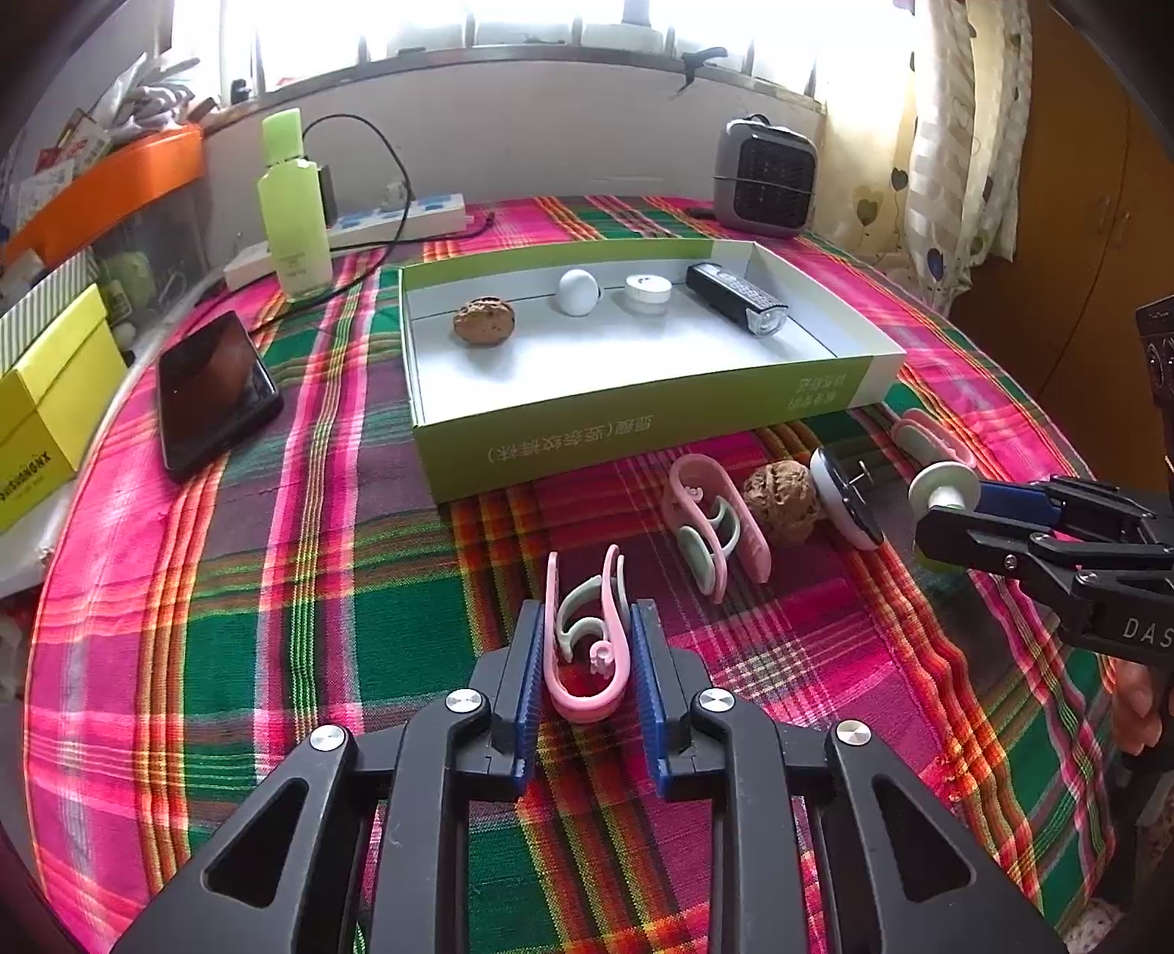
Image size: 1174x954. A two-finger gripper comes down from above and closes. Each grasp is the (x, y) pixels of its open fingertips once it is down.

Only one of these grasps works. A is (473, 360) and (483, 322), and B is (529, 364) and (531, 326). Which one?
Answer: A

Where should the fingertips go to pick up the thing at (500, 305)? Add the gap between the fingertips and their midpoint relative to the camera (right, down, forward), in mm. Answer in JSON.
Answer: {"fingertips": [[429, 349], [543, 332]], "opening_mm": 58, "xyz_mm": [-50, -80, 214]}

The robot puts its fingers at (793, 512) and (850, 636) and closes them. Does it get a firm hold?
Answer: No

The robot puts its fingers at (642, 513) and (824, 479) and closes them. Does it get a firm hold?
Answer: Yes

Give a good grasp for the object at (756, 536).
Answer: [[749, 467], [811, 577]]

